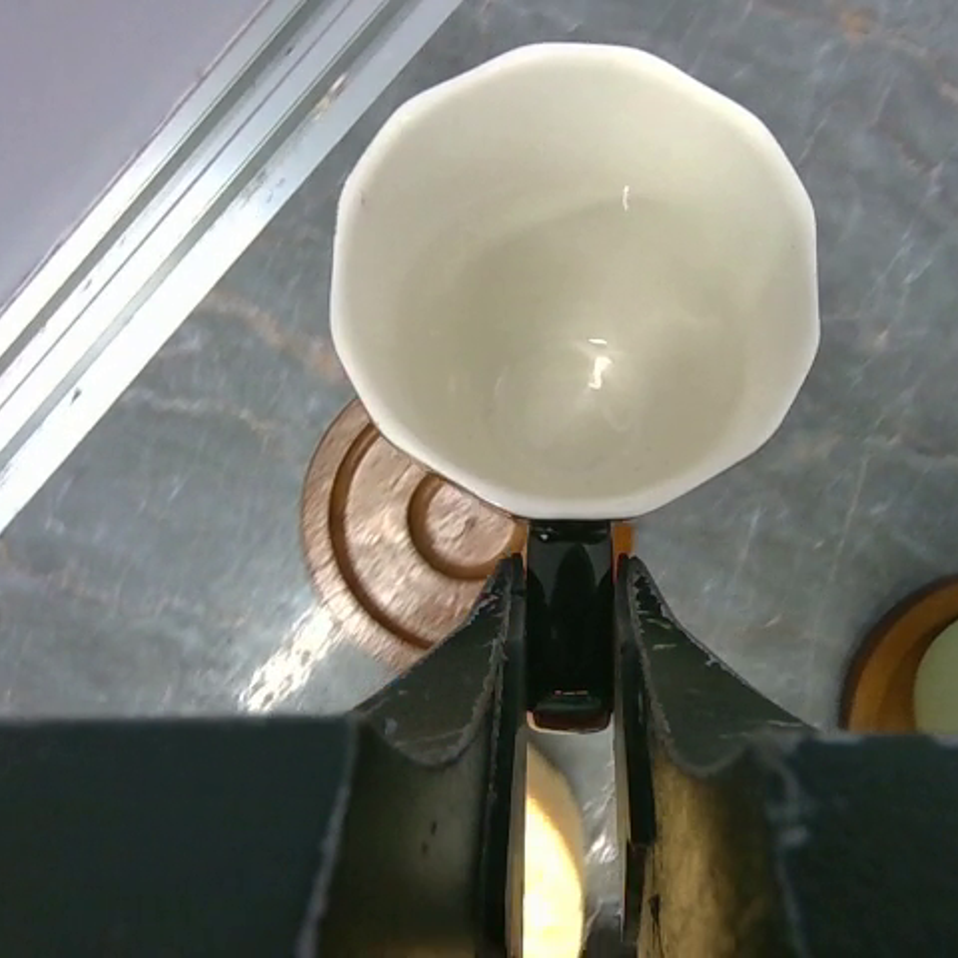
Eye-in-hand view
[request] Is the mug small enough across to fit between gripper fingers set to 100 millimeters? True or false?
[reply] True
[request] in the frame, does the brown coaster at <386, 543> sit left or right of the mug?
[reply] Left
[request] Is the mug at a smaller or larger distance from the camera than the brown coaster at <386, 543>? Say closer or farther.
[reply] Closer
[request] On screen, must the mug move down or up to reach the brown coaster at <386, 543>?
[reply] Down
